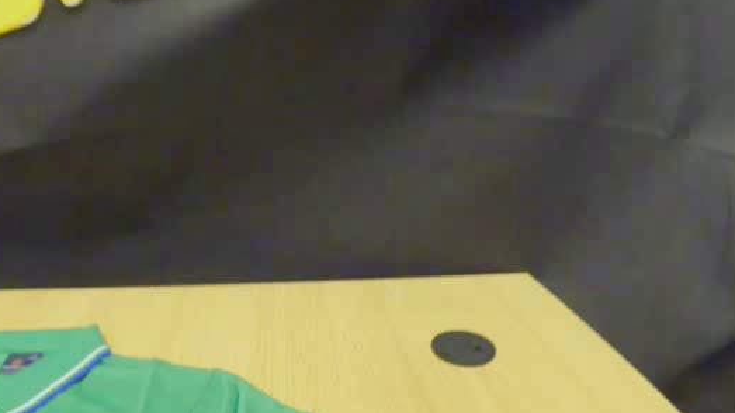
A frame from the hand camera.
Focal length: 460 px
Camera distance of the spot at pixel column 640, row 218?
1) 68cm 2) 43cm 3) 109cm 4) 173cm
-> 2
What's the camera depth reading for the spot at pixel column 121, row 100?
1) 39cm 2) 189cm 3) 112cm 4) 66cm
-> 1
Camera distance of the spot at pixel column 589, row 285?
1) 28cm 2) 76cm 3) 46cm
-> 3
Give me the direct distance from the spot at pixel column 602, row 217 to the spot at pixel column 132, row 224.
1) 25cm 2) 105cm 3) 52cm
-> 3
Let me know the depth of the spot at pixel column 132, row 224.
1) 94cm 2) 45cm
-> 2
